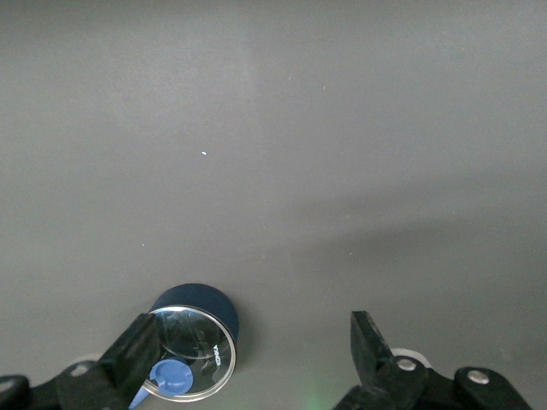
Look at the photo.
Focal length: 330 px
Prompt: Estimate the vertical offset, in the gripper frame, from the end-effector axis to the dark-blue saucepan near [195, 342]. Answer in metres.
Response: 0.176 m down

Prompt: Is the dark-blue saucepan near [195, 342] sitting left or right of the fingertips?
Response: left

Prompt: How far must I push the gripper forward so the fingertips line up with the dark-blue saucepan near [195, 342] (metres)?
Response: 0.335 m

